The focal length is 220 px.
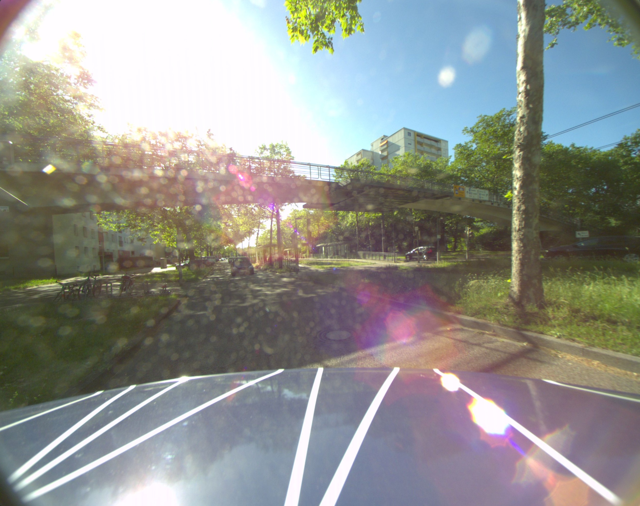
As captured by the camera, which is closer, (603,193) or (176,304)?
(176,304)

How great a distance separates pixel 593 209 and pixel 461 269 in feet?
118

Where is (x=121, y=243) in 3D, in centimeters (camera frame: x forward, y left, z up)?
(4471, 3983, 239)

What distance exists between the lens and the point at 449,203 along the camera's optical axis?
20597 mm

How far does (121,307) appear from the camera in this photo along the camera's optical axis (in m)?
7.44

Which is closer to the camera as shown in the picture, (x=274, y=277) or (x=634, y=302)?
(x=634, y=302)

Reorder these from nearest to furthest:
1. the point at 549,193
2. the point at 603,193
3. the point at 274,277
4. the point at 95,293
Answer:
the point at 95,293
the point at 274,277
the point at 549,193
the point at 603,193

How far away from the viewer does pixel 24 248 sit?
22844 millimetres

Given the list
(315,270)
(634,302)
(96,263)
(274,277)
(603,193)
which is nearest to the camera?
(634,302)

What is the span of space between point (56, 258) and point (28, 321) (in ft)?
88.9

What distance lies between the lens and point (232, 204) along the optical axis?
13.1m

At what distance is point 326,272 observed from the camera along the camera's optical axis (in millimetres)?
16881

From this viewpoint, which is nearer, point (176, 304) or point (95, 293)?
point (176, 304)

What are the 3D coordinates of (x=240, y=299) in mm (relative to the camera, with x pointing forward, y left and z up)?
(9000, 3226, -1740)

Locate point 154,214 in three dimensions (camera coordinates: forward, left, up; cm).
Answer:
(2515, 1866, 461)

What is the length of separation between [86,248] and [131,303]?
3427 centimetres

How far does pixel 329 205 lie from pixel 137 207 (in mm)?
11624

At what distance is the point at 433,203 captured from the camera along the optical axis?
1979cm

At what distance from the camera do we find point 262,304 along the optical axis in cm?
772

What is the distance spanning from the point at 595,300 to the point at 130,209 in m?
16.0

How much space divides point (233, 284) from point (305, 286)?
5303mm

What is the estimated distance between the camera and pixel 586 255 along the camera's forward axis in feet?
44.5

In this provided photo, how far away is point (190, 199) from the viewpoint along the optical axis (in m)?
11.0
